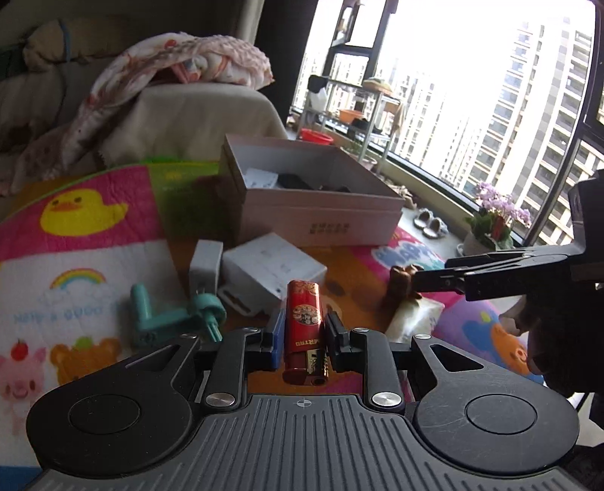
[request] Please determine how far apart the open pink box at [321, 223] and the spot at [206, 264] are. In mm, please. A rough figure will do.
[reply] 140 millimeters
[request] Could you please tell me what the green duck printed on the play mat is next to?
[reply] The duck printed on the mat is actually yellow, not green, and it is near a green section of the mat.
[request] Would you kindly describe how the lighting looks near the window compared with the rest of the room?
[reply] The window area is very bright and washed out, while the rest of the room is rather dim.
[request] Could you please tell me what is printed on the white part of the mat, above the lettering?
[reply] A rainbow with clouds
